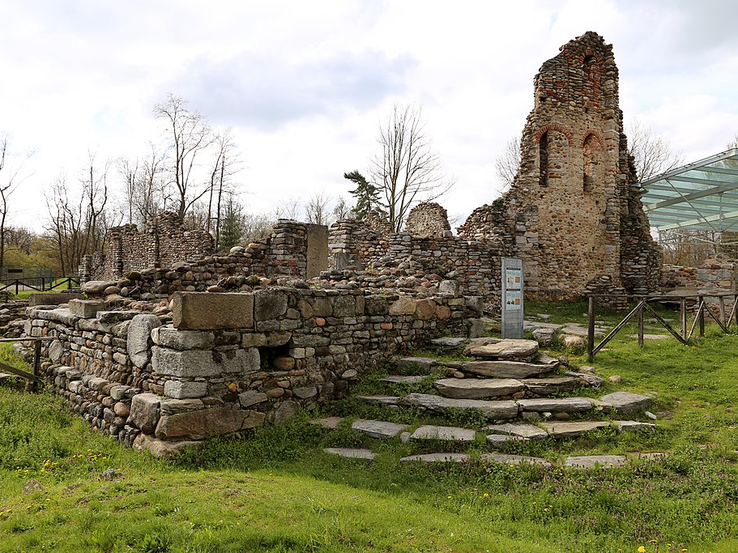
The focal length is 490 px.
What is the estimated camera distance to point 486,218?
1724 centimetres

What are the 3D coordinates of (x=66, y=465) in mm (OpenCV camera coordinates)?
(-3212, 2006, 5220)

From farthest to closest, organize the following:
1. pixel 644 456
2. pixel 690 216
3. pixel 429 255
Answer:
pixel 690 216, pixel 429 255, pixel 644 456

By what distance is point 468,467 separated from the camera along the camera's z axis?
5056 mm

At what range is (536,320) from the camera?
14734 millimetres

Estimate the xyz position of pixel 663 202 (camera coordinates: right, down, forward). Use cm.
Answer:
(1253, -317, 2113)

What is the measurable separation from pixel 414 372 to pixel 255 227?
1659 inches

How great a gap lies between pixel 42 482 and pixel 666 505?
18.6 feet

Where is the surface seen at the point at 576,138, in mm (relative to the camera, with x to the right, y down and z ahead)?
(7731, -5135, 18511)

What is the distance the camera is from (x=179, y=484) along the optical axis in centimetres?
444

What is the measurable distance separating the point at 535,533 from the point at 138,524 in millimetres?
3021

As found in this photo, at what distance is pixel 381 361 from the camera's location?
811 centimetres

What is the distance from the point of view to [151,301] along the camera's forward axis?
8.23 m

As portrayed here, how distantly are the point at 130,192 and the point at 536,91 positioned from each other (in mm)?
32918

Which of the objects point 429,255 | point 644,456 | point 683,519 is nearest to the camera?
point 683,519

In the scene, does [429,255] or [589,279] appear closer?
[429,255]

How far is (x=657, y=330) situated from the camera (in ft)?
42.2

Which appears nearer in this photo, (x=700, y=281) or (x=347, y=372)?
(x=347, y=372)

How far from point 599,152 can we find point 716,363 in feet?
41.3

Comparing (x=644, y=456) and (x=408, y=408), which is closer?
(x=644, y=456)

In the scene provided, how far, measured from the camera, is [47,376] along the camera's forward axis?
331 inches

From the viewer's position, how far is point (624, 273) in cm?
1948

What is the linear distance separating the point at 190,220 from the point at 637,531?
30.6m
